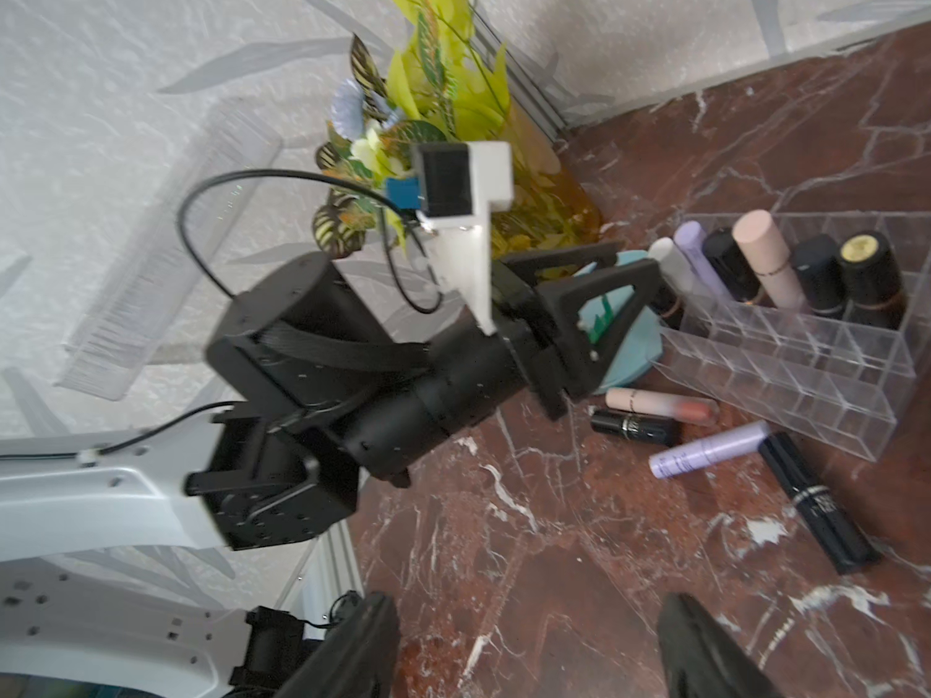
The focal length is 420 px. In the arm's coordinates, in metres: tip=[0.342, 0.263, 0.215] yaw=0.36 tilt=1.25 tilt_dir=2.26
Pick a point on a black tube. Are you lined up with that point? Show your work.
Black tube: pixel (838, 534)
Where the gripper would land if lowered straight down: (812, 670)
Offset right in the image ≈ 0.036 m
Offset up in the image ≈ 0.051 m
Image right, in the arm's axes = (cos(yaw), sin(yaw)) = (cos(0.36), sin(0.36)) = (0.936, 0.352)
Image up, in the arm's axes = (-sin(yaw), cos(yaw)) = (-0.352, 0.936)
Move = offset right * image right + offset up * image up = 0.036 * (0.936, 0.352) + 0.051 * (-0.352, 0.936) = (0.016, 0.060) m
New position = tip + move = (0.342, 0.263) + (0.016, 0.060) = (0.358, 0.323) m
Distance to move = sqrt(0.016^2 + 0.060^2) = 0.062 m
Lined up (within 0.02 m)? 0.062 >= 0.02, so no
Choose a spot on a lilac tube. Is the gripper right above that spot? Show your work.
Lilac tube: pixel (706, 452)
Where the gripper would land if lowered straight down: (812, 670)
Offset right in the image ≈ -0.018 m
Offset up in the image ≈ 0.115 m
Image right, in the arm's axes = (cos(yaw), sin(yaw)) = (cos(0.36), sin(0.36)) = (0.936, 0.352)
Image up, in the arm's axes = (-sin(yaw), cos(yaw)) = (-0.352, 0.936)
Move = offset right * image right + offset up * image up = -0.018 * (0.936, 0.352) + 0.115 * (-0.352, 0.936) = (-0.057, 0.101) m
New position = tip + move = (0.342, 0.263) + (-0.057, 0.101) = (0.285, 0.364) m
Distance to move = sqrt((-0.057)^2 + 0.101^2) = 0.116 m
Lined up (within 0.02 m)? 0.116 >= 0.02, so no
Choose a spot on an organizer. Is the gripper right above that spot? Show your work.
Organizer: pixel (797, 390)
Where the gripper would land if lowered straight down: (812, 670)
Offset right in the image ≈ 0.044 m, ignoring height (the point only appears left of the landing spot because of the viewpoint)
Offset up in the image ≈ 0.137 m
Image right, in the arm's axes = (cos(yaw), sin(yaw)) = (cos(0.36), sin(0.36)) = (0.936, 0.352)
Image up, in the arm's axes = (-sin(yaw), cos(yaw)) = (-0.352, 0.936)
Move = offset right * image right + offset up * image up = 0.044 * (0.936, 0.352) + 0.137 * (-0.352, 0.936) = (-0.007, 0.144) m
New position = tip + move = (0.342, 0.263) + (-0.007, 0.144) = (0.335, 0.407) m
Distance to move = sqrt((-0.007)^2 + 0.144^2) = 0.144 m
Lined up (within 0.02 m)? 0.144 >= 0.02, so no
